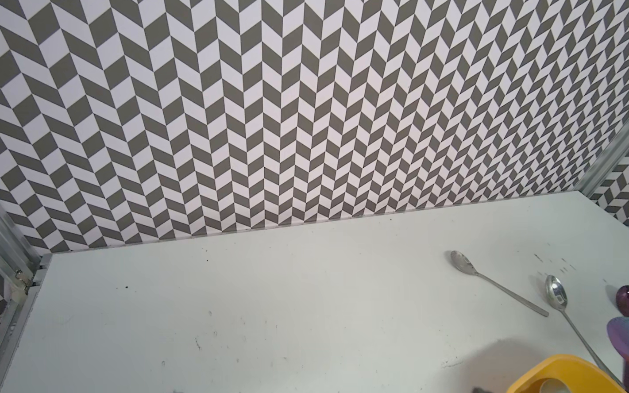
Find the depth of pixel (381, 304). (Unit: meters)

Around 0.441 m

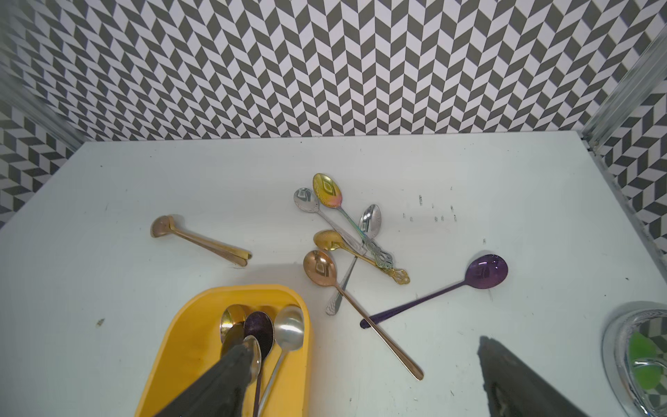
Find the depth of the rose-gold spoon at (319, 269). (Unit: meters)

Around 0.338 m

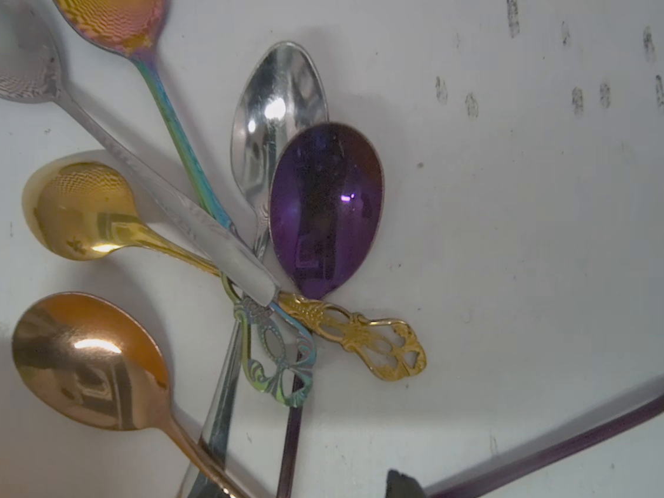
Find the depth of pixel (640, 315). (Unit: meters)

Around 0.165 m

